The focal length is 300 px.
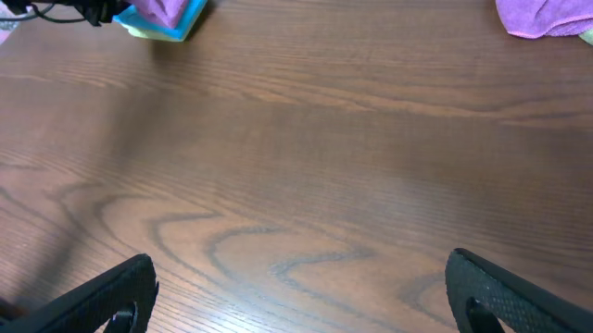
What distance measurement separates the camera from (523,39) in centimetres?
38.3

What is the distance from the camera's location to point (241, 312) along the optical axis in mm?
334

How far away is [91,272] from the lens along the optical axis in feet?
1.340

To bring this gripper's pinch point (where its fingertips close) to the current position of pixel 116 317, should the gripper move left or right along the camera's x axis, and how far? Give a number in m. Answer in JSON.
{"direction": "left", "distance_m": 0.049}

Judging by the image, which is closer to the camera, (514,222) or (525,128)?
(514,222)

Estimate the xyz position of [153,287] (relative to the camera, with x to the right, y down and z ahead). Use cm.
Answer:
(-4.5, 3.9, 9.6)

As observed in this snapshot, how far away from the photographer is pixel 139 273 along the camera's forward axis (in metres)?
0.086

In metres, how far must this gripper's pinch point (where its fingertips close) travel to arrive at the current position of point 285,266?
0.261

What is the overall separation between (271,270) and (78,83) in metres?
0.561

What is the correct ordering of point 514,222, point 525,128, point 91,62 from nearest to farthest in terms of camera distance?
point 514,222
point 525,128
point 91,62

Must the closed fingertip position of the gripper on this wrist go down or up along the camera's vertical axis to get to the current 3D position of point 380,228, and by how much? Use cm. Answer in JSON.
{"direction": "down", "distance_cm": 3.6}

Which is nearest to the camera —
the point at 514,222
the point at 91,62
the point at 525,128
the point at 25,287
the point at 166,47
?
the point at 514,222

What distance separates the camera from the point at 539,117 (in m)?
0.337

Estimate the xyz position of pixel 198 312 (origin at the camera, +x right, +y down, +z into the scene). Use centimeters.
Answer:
(-11.0, 17.1, 34.7)

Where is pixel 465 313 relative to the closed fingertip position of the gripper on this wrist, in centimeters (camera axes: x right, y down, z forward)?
(4.8, 0.7, -1.1)

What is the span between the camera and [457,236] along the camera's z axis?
309mm

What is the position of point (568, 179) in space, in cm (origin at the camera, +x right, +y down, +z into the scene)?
(28.0, 1.5, 30.4)

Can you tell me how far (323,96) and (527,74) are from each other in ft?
0.825

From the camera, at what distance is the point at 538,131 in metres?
0.331

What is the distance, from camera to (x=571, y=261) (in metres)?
0.276

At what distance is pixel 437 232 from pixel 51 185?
587 mm

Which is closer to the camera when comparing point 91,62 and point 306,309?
point 306,309

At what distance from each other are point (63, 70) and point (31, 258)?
0.402 metres

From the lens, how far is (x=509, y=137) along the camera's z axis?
337 millimetres

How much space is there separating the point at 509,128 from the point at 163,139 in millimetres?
472

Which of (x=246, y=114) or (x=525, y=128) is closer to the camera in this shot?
(x=525, y=128)

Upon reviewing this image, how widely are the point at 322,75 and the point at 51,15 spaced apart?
0.770 metres
